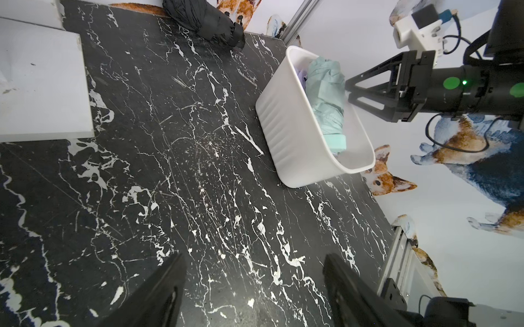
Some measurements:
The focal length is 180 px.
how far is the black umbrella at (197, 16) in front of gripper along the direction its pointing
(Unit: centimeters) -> 37.9 centimeters from the fingertips.
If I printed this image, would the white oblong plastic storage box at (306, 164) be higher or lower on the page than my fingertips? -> The white oblong plastic storage box at (306, 164) is higher in the image.
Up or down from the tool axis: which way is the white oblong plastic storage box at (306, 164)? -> You'd move down.
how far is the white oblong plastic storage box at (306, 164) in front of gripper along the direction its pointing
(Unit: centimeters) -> 20.9 centimeters from the fingertips.
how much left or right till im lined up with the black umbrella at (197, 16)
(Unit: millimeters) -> It's 115 millimeters left.
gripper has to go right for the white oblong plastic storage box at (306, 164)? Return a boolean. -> true
